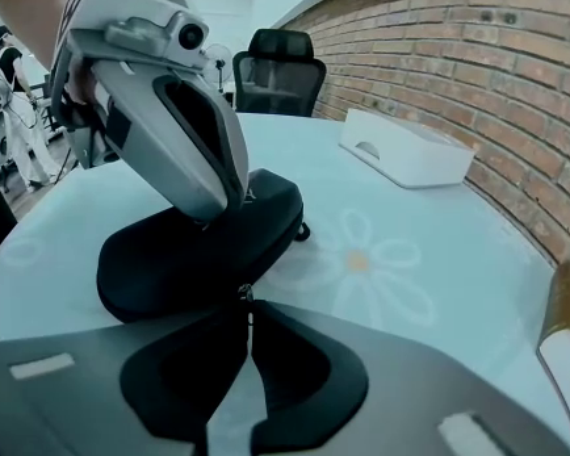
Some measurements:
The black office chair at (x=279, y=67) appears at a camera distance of 867 mm.
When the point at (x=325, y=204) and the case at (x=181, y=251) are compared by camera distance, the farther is the point at (x=325, y=204).
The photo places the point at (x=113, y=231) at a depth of 144 mm.
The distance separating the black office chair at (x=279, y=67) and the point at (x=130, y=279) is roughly 1180 mm.
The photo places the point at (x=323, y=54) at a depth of 961 mm.
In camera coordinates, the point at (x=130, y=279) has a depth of 79 mm.
